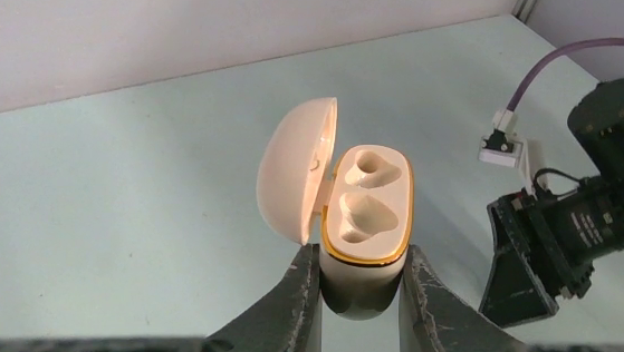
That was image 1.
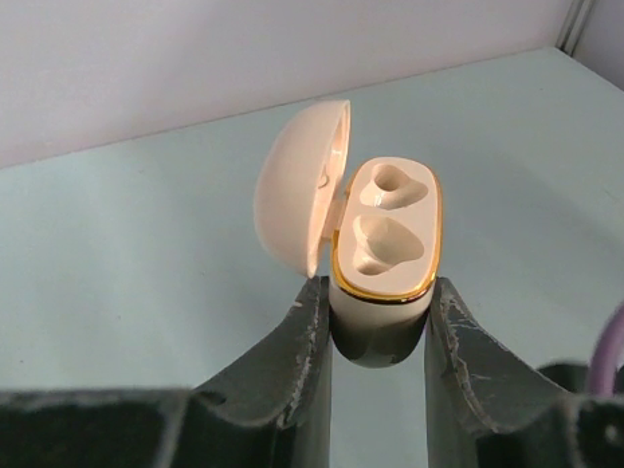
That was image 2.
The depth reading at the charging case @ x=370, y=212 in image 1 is 132 mm.
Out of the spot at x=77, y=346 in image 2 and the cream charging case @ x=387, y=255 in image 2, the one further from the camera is the spot at x=77, y=346 in image 2.
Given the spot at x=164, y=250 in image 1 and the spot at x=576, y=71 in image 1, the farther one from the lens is the spot at x=576, y=71 in image 1.
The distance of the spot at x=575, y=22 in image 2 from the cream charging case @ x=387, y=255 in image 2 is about 991 mm.
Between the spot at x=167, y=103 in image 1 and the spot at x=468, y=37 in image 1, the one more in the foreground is the spot at x=167, y=103 in image 1.
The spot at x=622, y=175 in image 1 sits 309 mm from the camera.
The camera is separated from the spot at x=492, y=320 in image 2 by 512 mm.
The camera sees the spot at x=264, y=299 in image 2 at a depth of 516 mm.
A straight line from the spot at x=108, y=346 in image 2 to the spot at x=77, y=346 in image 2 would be 23 mm long.
